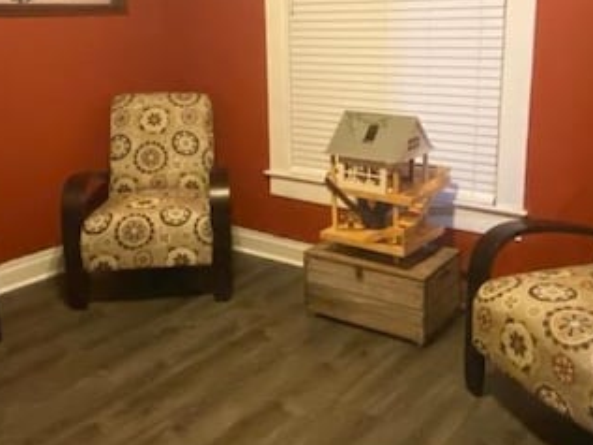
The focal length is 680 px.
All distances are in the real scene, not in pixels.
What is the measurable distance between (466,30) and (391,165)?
2.25ft

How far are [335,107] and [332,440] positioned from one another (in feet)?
5.56

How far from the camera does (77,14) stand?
3.42 meters

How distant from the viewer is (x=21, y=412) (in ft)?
7.90

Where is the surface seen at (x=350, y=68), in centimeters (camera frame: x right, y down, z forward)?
(26, -75, 322)

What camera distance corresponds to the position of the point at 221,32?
3.62 m

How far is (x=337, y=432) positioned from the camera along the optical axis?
2.24 metres

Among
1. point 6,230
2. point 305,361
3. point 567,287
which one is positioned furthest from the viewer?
point 6,230

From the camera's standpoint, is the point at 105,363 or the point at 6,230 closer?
the point at 105,363

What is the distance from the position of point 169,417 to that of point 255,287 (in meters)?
1.12

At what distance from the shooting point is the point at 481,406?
7.69 ft

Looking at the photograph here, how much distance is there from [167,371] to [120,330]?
1.44ft

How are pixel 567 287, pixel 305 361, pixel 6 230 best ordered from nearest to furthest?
pixel 567 287 → pixel 305 361 → pixel 6 230

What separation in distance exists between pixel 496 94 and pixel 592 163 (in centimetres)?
48

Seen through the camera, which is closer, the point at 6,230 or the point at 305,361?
the point at 305,361

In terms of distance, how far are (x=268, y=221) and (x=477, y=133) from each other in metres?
1.33

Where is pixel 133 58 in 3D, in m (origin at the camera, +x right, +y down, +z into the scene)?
(-0.89, -0.90, 3.73)

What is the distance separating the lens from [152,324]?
9.92 ft

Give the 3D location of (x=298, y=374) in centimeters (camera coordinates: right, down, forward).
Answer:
(1, 56, 259)

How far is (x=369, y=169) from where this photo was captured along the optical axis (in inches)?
109

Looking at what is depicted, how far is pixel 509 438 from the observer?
2.17 meters

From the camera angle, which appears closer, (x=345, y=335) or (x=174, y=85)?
(x=345, y=335)

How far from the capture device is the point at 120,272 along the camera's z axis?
3520 mm
